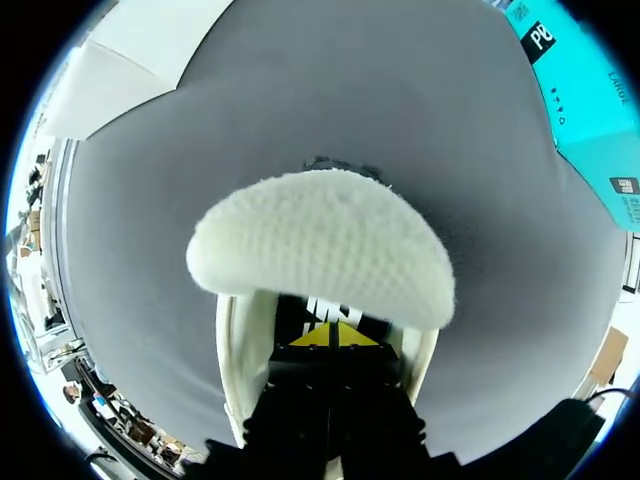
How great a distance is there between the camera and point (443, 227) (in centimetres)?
12.9

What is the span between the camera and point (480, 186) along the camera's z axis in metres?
0.123

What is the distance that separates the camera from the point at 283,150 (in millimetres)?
128

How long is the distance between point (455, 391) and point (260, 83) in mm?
331

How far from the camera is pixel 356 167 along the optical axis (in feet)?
0.417

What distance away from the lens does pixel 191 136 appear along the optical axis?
0.129 m

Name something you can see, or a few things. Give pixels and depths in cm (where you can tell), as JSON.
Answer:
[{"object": "dark insole", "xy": [325, 312], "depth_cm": 10.1}, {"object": "white knit tongue", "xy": [321, 245]}]

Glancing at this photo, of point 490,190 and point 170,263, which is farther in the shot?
point 170,263

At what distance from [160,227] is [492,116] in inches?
12.02

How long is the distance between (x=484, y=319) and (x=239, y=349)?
17.9 centimetres

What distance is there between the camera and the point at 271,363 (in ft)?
0.216

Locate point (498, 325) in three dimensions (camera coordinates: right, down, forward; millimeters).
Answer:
(148, 72, 138)

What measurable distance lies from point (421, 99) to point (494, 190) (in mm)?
87

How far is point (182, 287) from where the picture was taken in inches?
5.81

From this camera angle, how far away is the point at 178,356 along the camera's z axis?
162 millimetres

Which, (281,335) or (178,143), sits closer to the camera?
(281,335)

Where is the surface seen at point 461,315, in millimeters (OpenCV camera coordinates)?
(99, 55, 138)
